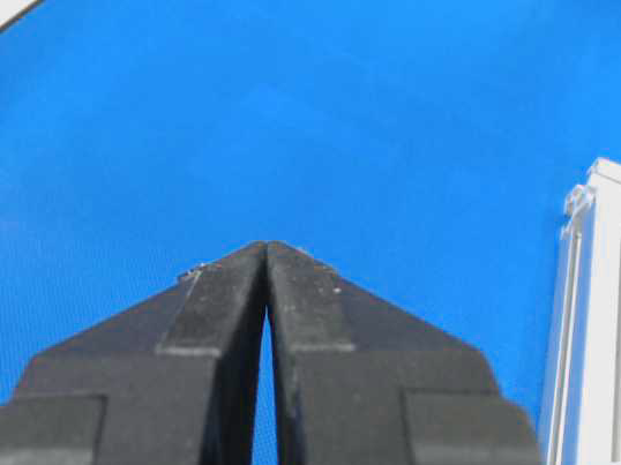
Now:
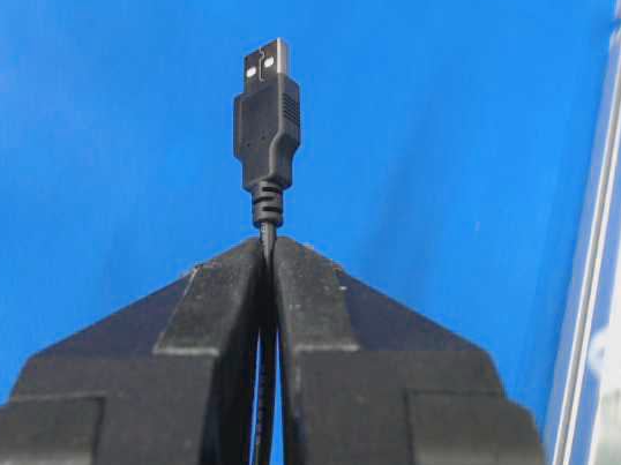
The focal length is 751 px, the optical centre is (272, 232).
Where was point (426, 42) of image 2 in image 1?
[399, 220]
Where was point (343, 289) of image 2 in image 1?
on the gripper
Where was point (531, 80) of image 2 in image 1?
[493, 259]
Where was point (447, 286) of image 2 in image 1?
hidden
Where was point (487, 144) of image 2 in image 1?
[455, 311]
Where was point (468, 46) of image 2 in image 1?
[436, 227]
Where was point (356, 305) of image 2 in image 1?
on the gripper
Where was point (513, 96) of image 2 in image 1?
[477, 271]
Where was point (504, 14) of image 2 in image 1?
[467, 204]
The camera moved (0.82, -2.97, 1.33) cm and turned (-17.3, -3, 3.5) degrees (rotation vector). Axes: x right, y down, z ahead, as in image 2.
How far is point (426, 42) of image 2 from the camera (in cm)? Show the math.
In image 1: (399, 220)
Lens distortion: small
Without the rotation = (399, 220) rotated by (17.3, 3, -3.5) degrees = (440, -26)
Disparity in y = -26 − 42 = -68 px
Pixels from centre = -26 − 232 = -258 px
Depth = (focal length × move down − pixels from centre × move ahead) / disparity = (751 × (-2.97) − (-258) × 1.33) / (-68) = (-2230.47 − (-343.14)) / (-68) = -1887.33 / (-68) = 27.8 cm
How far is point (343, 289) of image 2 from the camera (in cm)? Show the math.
In image 1: it moves with the camera, so can't triangulate
Depth by eye ≈ 12.0 cm
